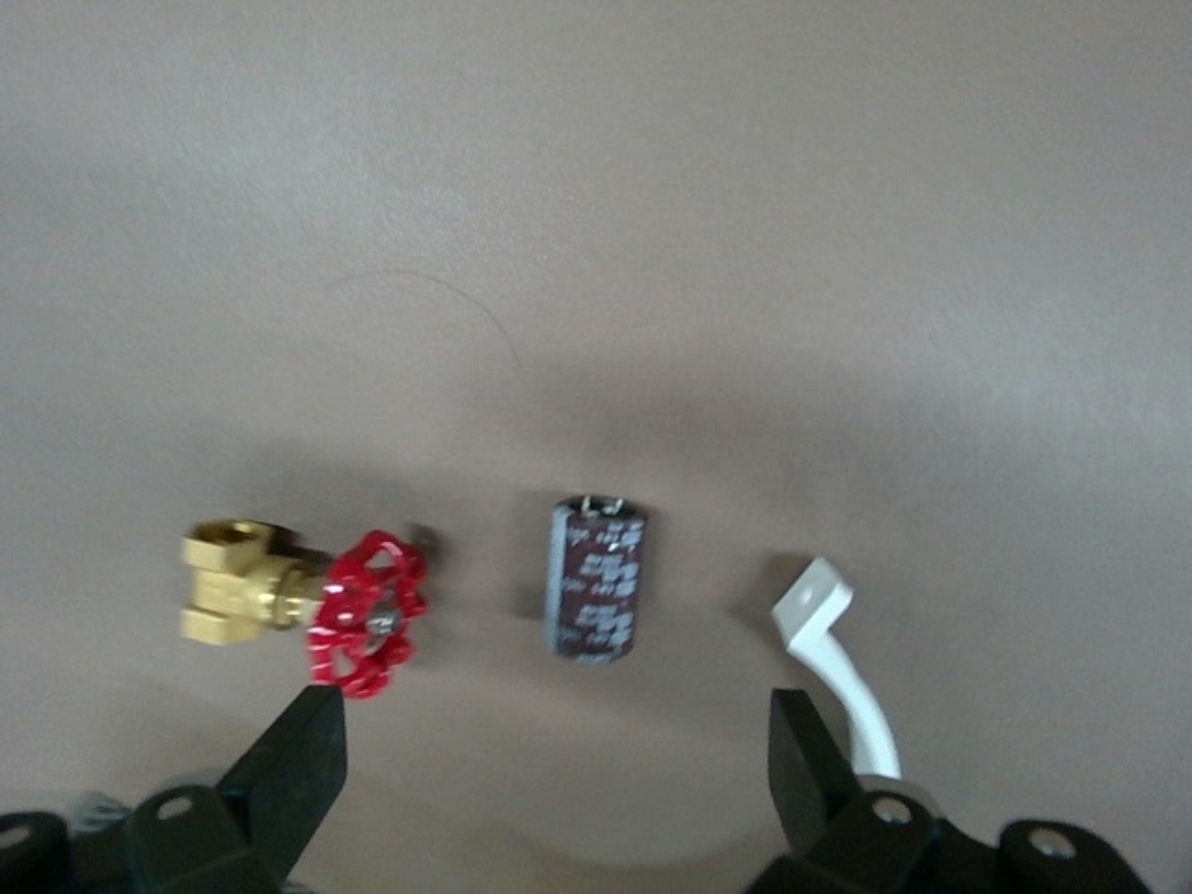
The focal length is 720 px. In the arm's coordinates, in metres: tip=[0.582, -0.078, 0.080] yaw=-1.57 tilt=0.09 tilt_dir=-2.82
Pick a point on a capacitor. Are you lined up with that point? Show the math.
Capacitor: at (596, 580)
Where the gripper would land: (563, 624)
Offset right in the image ≈ 0.011 m
Offset up in the image ≈ 0.014 m
Image right, in the arm's axes = (cos(yaw), sin(yaw)) = (cos(-1.57), sin(-1.57)) = (0.001, -1.000)
Image up, in the arm's axes = (-sin(yaw), cos(yaw)) = (1.000, 0.001)
Move = offset right × image right + offset up × image up = 0.011 × (0.001, -1.000) + 0.014 × (1.000, 0.001) = (0.014, -0.011) m
Goal = tip + move = (0.582, -0.078) + (0.014, -0.011) = (0.596, -0.089) m
Length of the move = √(0.014² + (-0.011)²) = 0.018 m
Lined up (within 0.02 m)? 0.018 < 0.02, so yes
